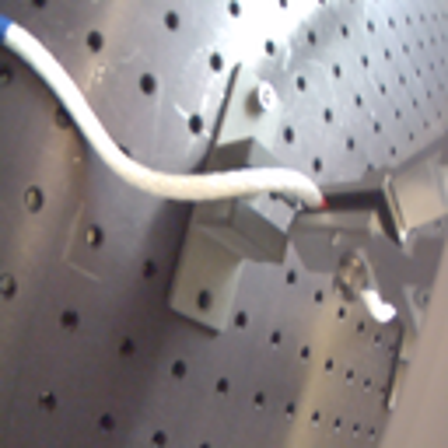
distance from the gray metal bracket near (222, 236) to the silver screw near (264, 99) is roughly 5.3 centimetres
